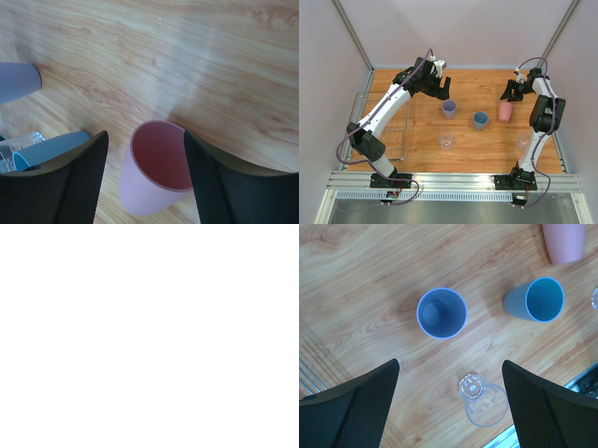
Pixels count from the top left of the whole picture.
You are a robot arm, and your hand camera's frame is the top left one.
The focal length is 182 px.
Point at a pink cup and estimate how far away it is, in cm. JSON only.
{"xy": [154, 187], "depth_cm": 13.8}
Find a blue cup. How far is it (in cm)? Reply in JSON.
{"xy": [51, 148], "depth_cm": 26.1}
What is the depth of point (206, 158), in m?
0.094
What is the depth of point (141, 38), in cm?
19.7
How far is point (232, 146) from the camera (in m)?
0.177
